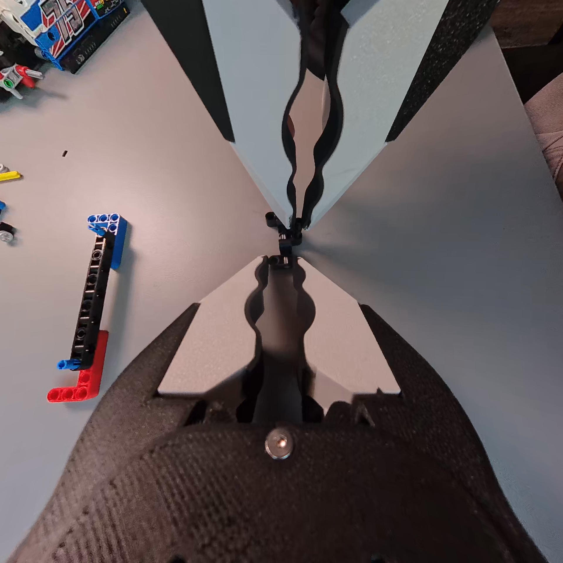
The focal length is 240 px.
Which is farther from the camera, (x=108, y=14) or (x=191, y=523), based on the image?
(x=108, y=14)

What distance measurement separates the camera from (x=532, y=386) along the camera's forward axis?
0.130 meters

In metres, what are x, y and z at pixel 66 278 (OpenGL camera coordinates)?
(-0.147, 0.002, -0.162)

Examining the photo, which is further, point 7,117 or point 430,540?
point 7,117

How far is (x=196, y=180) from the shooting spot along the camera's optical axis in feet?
0.594

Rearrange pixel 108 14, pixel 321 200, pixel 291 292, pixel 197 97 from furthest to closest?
pixel 108 14
pixel 197 97
pixel 291 292
pixel 321 200

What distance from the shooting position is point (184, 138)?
194mm

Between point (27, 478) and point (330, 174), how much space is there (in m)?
0.221

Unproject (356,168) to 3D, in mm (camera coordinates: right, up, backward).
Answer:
(32, 48, -101)

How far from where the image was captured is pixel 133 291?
0.515 ft

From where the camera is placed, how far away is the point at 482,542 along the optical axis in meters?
0.038

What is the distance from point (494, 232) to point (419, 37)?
0.466 feet

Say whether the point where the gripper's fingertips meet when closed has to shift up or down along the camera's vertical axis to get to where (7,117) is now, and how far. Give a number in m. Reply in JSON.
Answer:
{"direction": "up", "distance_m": 0.131}

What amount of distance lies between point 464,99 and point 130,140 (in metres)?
0.275

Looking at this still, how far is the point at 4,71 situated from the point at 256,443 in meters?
0.341

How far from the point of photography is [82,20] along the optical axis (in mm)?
222

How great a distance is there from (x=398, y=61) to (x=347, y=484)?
10.9 cm

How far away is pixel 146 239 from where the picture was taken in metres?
0.168

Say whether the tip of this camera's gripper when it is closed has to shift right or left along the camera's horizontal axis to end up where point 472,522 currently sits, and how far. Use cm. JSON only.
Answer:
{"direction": "right", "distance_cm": 3.3}

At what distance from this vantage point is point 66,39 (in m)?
0.216

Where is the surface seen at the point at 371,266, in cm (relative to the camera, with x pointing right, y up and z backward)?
(5.9, 1.0, -15.5)

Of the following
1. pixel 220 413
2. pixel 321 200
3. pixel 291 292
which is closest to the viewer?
pixel 220 413

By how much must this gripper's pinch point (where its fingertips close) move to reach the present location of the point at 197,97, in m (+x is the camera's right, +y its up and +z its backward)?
(-0.074, 0.147, -0.054)

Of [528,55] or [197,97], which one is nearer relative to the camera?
[197,97]

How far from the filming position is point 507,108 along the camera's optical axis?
18.7 centimetres

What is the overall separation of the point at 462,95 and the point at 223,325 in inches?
10.30

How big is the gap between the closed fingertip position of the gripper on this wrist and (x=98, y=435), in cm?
11.8
